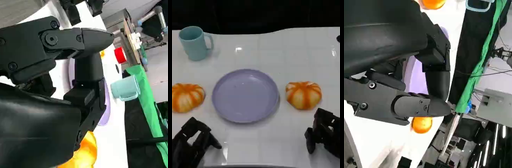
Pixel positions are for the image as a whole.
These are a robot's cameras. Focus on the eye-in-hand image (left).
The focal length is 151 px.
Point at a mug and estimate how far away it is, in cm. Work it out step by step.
Position in the image: (125, 89)
Edges: (121, 78), (129, 100)
Size in pixels = √((129 - 121)² + (100 - 78)²) = 23 px
True size ≈ 9.0 cm
Distance from the camera = focal length × true size / size in pixels = 151 × 9.0 / 23 = 59.1 cm
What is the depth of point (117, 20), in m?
2.187
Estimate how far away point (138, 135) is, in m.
0.805
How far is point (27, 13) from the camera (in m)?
1.273
